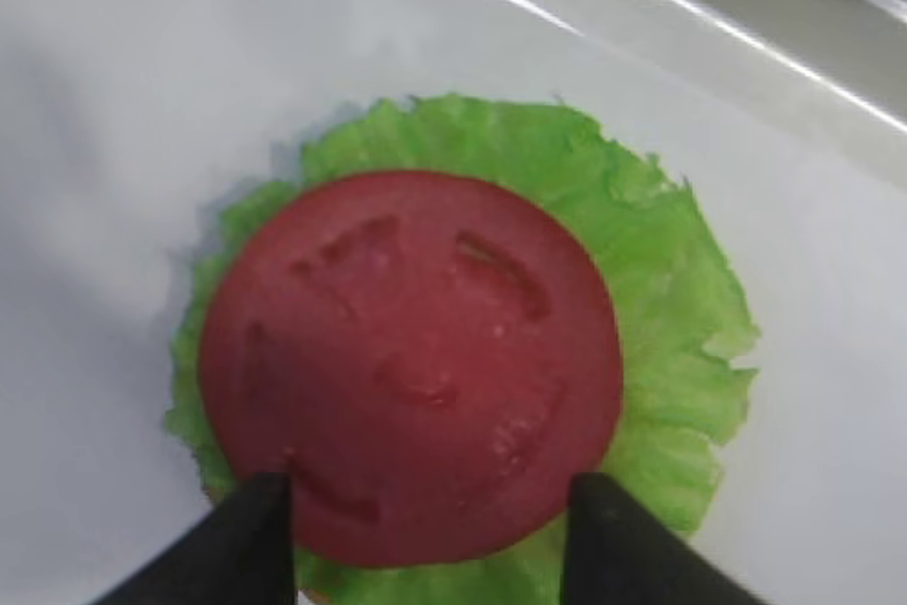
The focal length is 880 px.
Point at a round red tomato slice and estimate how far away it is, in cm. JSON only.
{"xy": [413, 349], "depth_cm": 17.0}
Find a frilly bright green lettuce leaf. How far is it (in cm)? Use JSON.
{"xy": [684, 317], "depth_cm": 18.4}
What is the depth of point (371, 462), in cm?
17.4
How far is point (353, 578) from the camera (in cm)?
19.3
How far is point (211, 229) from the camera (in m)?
0.204
